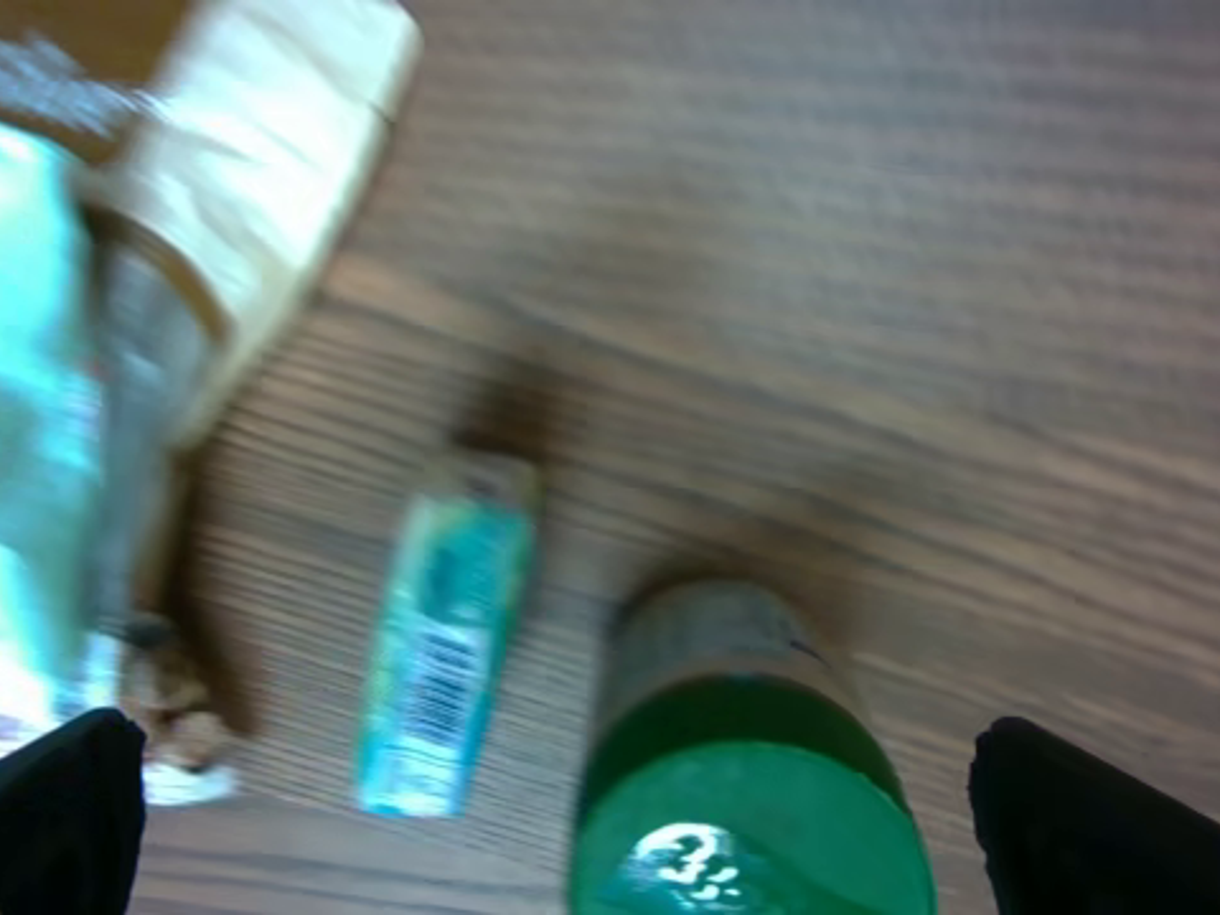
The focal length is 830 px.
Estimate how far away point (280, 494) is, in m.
0.229
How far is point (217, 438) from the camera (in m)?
0.228
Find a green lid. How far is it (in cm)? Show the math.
Location: (743, 827)
Edges: (580, 828), (913, 828)
Span in the image = 913 - 580 = 333 px
Actual span ≈ 5.7 cm
Distance = focal length * actual span / span in the image = 830 * 5.7 / 333 = 14.2 cm
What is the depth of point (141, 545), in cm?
20.5
